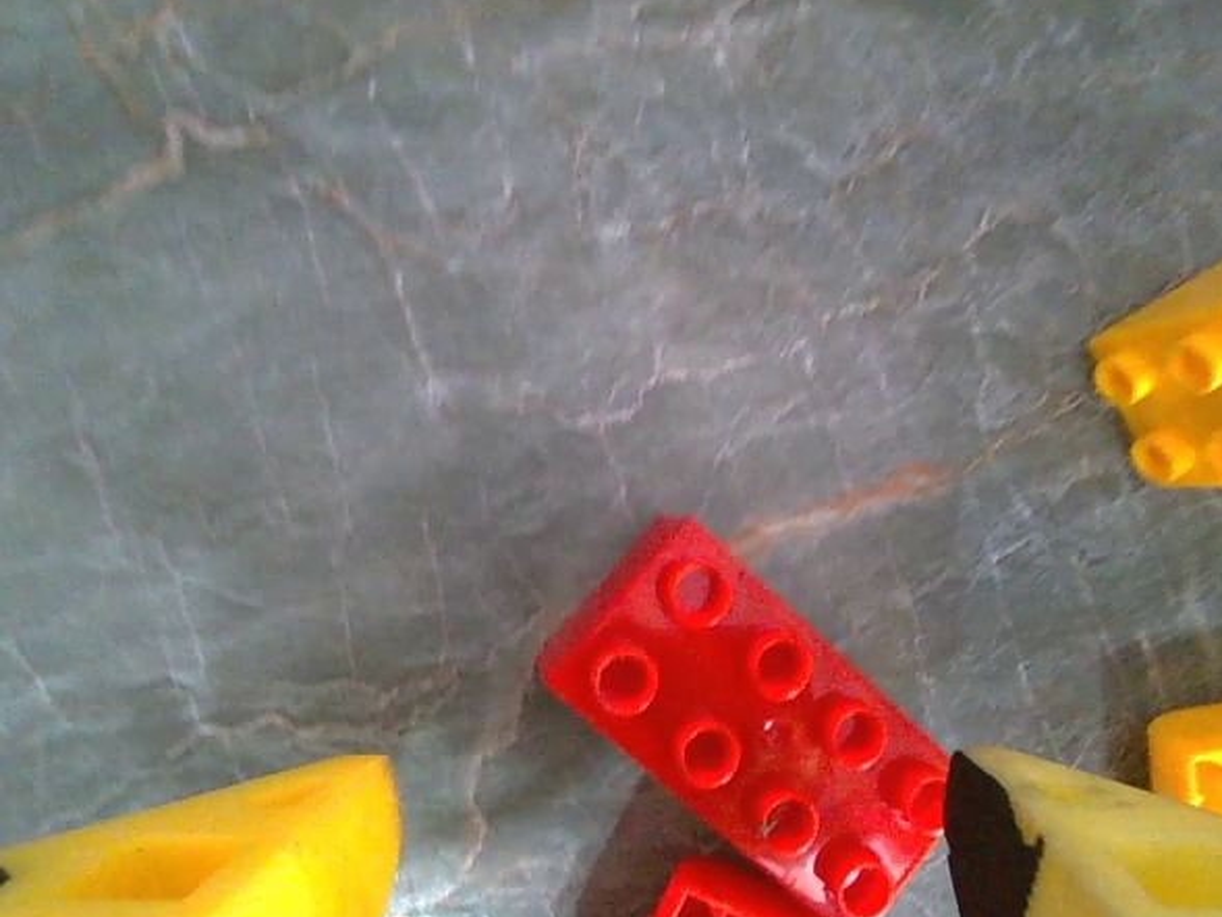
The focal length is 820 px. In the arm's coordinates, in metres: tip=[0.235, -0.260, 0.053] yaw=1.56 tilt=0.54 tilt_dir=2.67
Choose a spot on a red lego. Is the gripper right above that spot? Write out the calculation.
Red lego: at (685, 660)
Where the gripper would land: (627, 744)
Offset right in the image ≈ 0.008 m
Offset up in the image ≈ 0.011 m
Image right, in the arm's axes = (cos(yaw), sin(yaw)) = (cos(1.56), sin(1.56)) = (0.011, 1.000)
Image up, in the arm's axes = (-sin(yaw), cos(yaw)) = (-1.000, 0.011)
Move = offset right × image right + offset up × image up = 0.008 × (0.011, 1.000) + 0.011 × (-1.000, 0.011) = (-0.011, 0.008) m
Target = tip + move = (0.235, -0.260) + (-0.011, 0.008) = (0.224, -0.252) m
Length of the move = √((-0.011)² + 0.008²) = 0.014 m
Lined up (within 0.02 m)? 0.014 < 0.02, so yes
